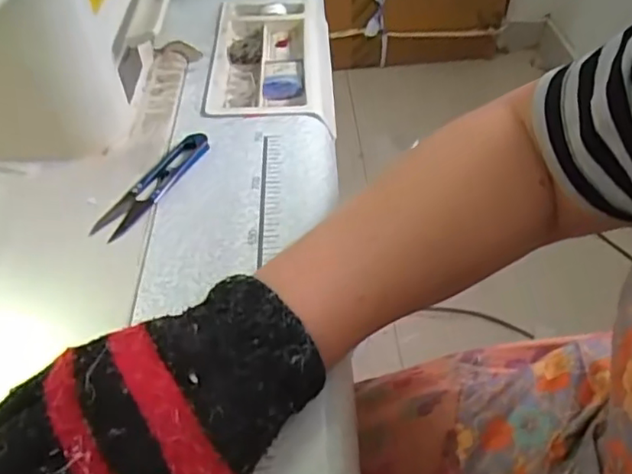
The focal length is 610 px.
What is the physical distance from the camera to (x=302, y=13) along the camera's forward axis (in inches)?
22.37

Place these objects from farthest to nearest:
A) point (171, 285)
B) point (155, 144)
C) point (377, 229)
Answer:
1. point (155, 144)
2. point (171, 285)
3. point (377, 229)

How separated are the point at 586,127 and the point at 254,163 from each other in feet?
0.702

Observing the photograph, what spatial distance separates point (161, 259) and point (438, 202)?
0.164 meters

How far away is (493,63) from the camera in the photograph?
6.143ft

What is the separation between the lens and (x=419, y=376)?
48.5cm

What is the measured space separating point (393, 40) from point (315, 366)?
1.626 m

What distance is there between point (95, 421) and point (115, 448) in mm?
12

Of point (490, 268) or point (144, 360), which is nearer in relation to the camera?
point (144, 360)

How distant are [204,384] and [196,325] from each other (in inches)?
1.26

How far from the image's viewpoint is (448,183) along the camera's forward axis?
0.328 metres

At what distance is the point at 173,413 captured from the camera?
23.5cm

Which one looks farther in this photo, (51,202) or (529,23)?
(529,23)

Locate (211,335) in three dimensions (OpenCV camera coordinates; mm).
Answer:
(-45, 42, 261)

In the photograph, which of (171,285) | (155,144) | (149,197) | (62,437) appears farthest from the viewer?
(155,144)

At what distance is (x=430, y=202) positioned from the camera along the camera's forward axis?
0.323 m

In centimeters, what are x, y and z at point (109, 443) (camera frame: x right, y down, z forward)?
(-7.7, 7.7, 22.5)

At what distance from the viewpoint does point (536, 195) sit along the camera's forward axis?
33.7 cm

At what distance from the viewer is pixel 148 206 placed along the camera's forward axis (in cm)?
39.0

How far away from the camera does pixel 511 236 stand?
1.131 feet

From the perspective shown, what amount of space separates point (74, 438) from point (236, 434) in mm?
61

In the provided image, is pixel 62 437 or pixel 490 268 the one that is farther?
pixel 490 268

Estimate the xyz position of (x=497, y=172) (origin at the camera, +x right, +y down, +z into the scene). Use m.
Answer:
(0.100, -0.036, 0.333)
